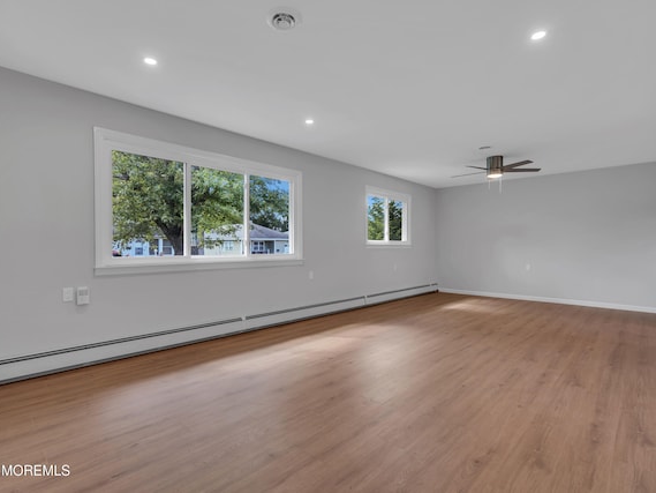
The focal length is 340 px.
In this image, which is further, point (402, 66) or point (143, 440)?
point (402, 66)

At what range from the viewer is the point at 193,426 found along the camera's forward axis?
7.51 ft

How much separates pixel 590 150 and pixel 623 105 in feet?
6.94

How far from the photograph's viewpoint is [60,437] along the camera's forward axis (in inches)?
84.7

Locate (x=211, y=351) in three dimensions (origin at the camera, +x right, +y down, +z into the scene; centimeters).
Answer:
(-133, 120, 389)

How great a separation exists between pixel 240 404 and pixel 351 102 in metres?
3.07

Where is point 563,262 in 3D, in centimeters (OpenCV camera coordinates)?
(498, 34, 727)

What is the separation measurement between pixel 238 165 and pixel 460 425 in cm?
397

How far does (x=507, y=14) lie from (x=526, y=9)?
4.1 inches

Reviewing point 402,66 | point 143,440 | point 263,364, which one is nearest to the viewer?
point 143,440

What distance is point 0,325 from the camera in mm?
2892

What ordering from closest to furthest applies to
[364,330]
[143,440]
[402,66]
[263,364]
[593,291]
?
[143,440], [402,66], [263,364], [364,330], [593,291]

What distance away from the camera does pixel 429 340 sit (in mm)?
4430

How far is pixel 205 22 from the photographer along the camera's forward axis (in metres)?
2.31

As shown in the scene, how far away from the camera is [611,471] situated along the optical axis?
6.11 feet

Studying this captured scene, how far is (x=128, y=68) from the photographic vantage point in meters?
2.93

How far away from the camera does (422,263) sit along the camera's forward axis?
8.60m

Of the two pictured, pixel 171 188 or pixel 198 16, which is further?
pixel 171 188

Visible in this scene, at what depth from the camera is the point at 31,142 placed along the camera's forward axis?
10.1 feet

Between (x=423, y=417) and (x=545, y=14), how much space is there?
2824 millimetres

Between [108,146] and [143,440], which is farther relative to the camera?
[108,146]

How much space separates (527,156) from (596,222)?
94.7 inches

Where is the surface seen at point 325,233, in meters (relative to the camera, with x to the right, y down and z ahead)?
(-0.04, -0.22, 5.95)
